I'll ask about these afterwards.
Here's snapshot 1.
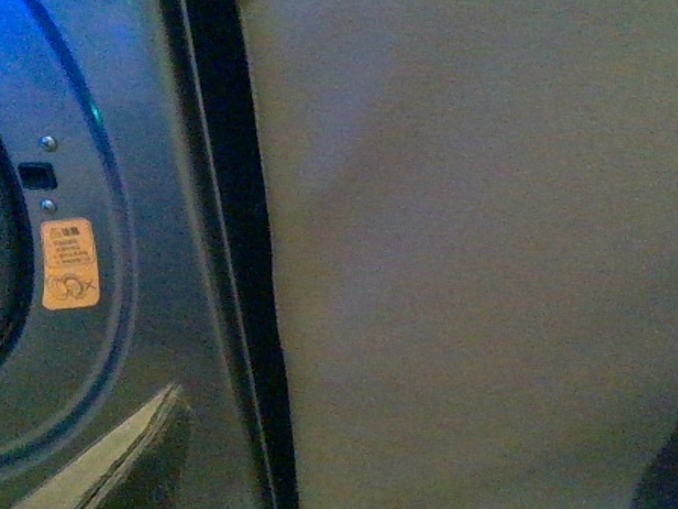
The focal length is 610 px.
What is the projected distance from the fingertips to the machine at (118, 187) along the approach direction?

22.1 cm.

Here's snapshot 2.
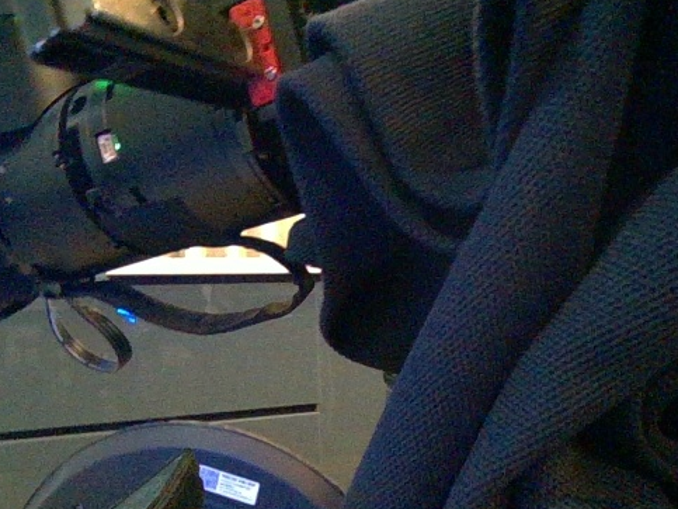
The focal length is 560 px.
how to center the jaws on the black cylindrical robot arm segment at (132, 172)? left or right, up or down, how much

Left: 6.6 cm, then up: 3.6 cm.

